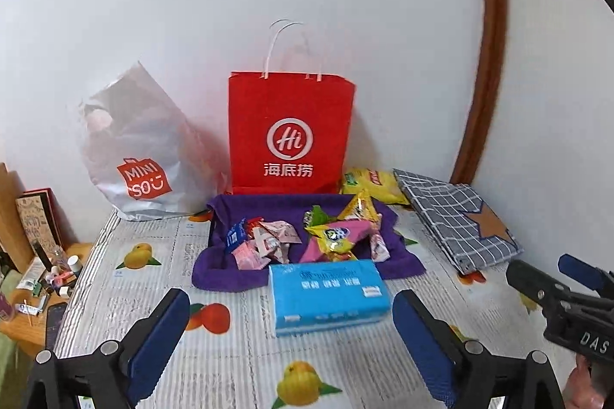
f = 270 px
Prompt: Which way does the purple cloth @ [218, 272] need to move relative to the camera to reach the grey checked fabric bag @ [456, 216], farther or closer?
Response: farther

Prompt: With respect to the white plastic bag @ [140, 160], where is the yellow chip bag @ [376, 186] in depth from the camera: closer or farther?
Response: farther

Prompt: The red paper bag @ [289, 134] is the target. Does the blue tissue pack @ [326, 296] need to go farther from the camera or closer to it to reach it? Answer with one word.
Response: farther

